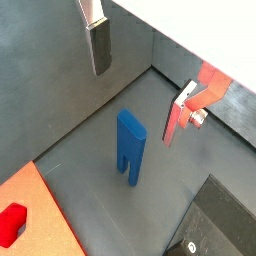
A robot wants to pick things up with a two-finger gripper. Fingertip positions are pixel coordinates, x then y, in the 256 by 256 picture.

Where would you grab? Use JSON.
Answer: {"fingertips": [[106, 121], [157, 169]]}

